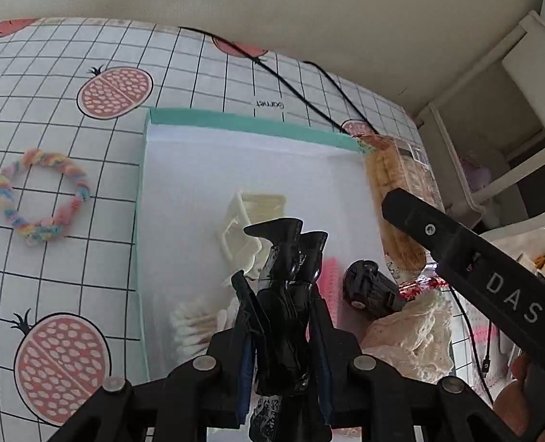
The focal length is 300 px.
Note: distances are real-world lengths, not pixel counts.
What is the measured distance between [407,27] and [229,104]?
12.35 inches

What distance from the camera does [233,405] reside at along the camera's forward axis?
6.6cm

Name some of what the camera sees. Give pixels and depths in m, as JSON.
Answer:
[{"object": "black toy", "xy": [283, 325], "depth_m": 0.103}]

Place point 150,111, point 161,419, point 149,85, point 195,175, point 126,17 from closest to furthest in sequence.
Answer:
1. point 161,419
2. point 150,111
3. point 195,175
4. point 149,85
5. point 126,17

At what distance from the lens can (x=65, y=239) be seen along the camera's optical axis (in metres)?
0.15

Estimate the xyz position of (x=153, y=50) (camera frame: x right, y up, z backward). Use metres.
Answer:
(-0.120, 0.173, -0.245)

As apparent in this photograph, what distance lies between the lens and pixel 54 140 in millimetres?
171

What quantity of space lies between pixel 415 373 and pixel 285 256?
122 millimetres

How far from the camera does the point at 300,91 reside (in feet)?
0.99

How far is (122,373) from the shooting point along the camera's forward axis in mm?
136

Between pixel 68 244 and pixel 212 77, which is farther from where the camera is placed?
pixel 212 77

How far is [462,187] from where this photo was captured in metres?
0.37

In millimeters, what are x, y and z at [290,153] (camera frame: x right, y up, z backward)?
(15, 58, -249)

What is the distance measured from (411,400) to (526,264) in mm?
524

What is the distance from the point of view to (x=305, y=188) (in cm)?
24.1

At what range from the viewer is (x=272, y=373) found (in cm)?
9.7

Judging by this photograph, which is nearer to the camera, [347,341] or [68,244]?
[347,341]

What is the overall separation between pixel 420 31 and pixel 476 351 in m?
0.45
